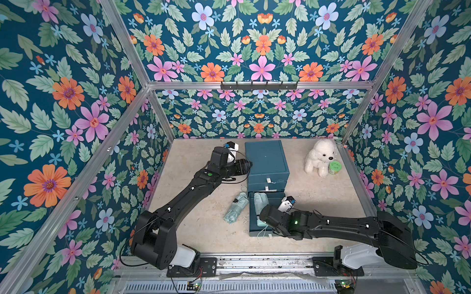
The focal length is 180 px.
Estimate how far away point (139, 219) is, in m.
0.433
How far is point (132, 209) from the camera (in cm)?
86.5
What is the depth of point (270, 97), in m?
1.028
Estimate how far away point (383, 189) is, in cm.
92.5
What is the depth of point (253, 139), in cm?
124.0
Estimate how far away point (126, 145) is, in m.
0.831
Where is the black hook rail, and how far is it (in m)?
(266, 87), 0.936 m
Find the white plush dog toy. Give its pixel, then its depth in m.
(324, 151), 0.925 m
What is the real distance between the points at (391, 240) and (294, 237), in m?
0.245
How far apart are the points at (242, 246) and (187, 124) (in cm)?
80.3
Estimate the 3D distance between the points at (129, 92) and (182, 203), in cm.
67.2
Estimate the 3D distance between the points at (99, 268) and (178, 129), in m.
0.808
